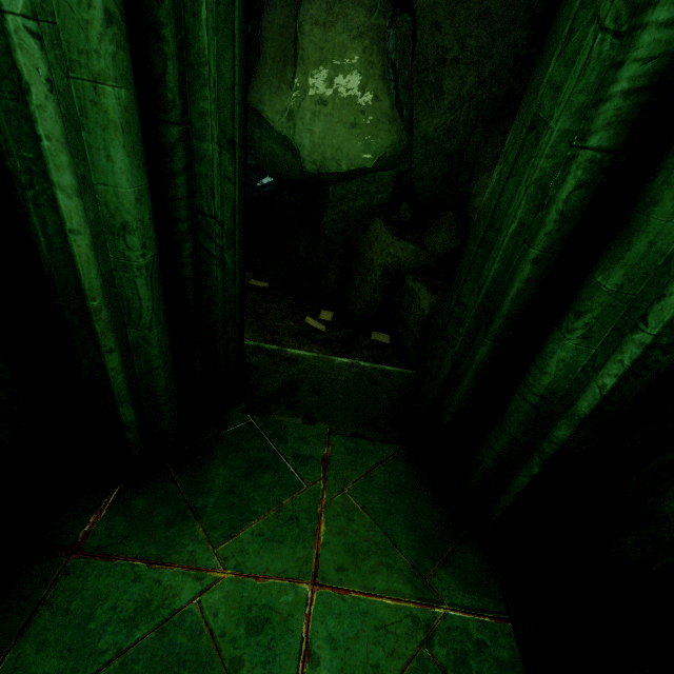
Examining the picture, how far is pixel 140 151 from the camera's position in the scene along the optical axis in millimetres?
1084

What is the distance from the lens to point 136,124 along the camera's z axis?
3.42 feet

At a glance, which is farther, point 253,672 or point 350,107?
point 350,107

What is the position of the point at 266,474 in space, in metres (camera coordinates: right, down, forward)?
(-0.40, 0.78, 1.91)

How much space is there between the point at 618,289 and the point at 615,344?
0.20 meters

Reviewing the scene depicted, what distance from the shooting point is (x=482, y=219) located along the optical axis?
158 cm

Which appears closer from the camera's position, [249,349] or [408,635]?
[408,635]

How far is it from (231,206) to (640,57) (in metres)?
1.57

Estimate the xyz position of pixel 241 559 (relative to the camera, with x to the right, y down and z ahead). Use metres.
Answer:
(-0.44, 1.02, 1.55)

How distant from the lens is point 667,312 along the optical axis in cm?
101

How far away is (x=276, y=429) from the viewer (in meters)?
2.18

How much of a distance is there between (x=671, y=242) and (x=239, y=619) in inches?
80.1

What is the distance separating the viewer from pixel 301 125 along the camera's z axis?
7.36m

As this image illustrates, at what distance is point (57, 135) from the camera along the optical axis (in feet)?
2.88

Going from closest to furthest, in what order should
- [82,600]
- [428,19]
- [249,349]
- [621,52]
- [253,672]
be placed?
1. [621,52]
2. [253,672]
3. [82,600]
4. [249,349]
5. [428,19]

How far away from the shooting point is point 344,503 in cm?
186

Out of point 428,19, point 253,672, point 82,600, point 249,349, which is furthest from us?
point 428,19

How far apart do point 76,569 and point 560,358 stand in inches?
84.4

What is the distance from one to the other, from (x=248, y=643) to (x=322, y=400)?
54.1 inches

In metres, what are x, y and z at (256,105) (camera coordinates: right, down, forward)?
(-1.78, -5.10, 7.43)

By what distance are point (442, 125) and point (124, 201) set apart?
335 inches

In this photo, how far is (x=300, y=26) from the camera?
6332 mm
